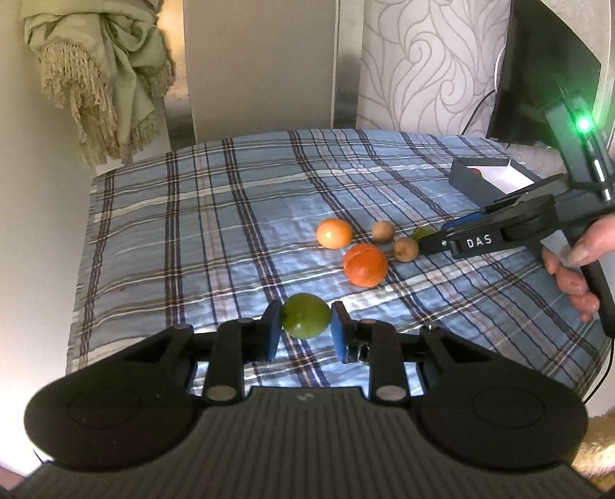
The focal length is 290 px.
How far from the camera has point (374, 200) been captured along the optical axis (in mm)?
361

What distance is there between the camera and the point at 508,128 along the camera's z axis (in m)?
0.69

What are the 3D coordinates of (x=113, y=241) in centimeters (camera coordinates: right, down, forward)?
(-23.1, 0.0, 28.8)

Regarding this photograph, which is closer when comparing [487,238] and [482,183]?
[487,238]

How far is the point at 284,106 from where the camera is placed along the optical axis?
0.53 metres

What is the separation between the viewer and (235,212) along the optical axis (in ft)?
1.08

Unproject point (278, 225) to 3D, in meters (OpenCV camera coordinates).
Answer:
(-0.031, -0.017, 0.314)

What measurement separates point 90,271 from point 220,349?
0.29 metres

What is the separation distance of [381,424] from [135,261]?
11.30 inches

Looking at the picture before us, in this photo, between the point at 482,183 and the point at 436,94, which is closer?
the point at 482,183

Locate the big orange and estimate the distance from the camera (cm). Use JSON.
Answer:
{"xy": [365, 266], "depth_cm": 23.4}

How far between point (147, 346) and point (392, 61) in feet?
2.39

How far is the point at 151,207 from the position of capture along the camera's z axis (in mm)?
335

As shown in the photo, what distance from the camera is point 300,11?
413 mm

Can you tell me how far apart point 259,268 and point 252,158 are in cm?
21.5

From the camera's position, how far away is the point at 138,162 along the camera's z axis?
0.38 metres

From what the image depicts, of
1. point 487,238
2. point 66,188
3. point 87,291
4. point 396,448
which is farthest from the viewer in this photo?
point 66,188

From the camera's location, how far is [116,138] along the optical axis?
354mm
